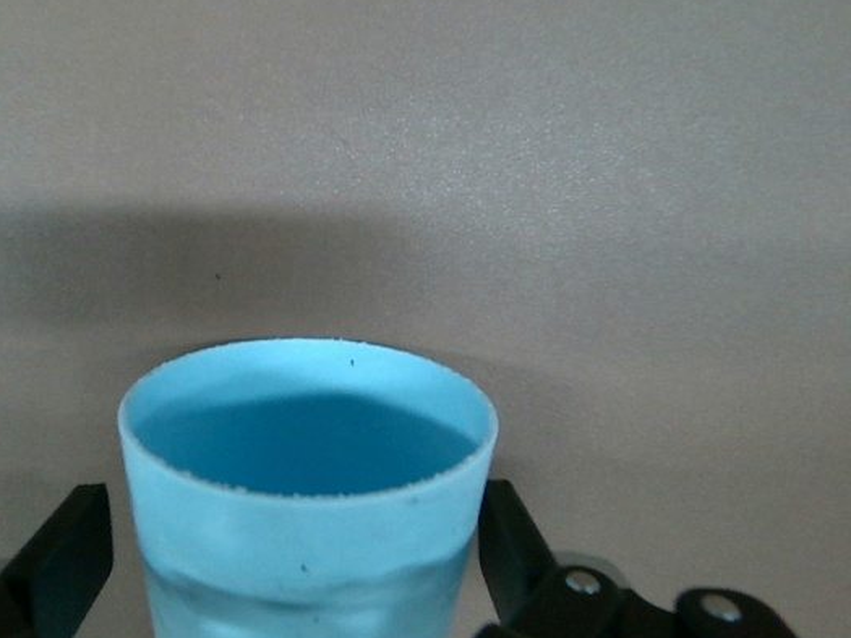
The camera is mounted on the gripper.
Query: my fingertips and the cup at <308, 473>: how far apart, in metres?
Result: About 0.007 metres.
